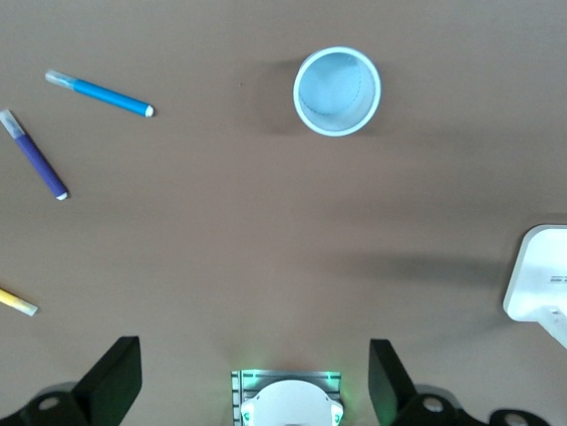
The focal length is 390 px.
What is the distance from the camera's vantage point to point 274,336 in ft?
2.16

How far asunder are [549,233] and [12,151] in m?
0.77

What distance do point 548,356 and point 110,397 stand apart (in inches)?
30.60

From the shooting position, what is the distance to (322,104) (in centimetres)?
49.3

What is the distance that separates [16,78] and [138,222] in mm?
239

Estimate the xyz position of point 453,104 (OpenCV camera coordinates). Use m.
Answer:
(0.219, -0.139, 0.496)

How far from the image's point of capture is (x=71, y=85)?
485mm

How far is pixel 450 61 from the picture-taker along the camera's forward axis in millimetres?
474

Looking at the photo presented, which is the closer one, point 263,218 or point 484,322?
point 263,218

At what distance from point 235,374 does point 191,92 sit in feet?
1.60

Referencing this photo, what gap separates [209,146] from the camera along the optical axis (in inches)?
20.57

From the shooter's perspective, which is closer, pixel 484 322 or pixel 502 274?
pixel 502 274

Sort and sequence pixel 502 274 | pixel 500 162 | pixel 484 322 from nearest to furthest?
pixel 500 162 < pixel 502 274 < pixel 484 322

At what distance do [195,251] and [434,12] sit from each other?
1.483 ft

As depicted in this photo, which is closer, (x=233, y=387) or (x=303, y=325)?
(x=303, y=325)

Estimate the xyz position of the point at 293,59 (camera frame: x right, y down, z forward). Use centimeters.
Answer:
(1.2, -18.9, 47.5)

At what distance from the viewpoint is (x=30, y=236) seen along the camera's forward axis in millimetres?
584

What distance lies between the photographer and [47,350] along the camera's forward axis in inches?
26.67

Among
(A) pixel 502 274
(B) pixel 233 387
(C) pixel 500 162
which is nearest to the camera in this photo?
(C) pixel 500 162

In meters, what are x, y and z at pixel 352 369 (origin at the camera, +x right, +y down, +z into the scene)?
(0.123, 0.276, 0.689)

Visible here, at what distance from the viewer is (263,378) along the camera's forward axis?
2.294 feet

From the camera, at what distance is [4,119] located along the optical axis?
0.50 m

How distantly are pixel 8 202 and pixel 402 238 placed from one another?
58.0cm
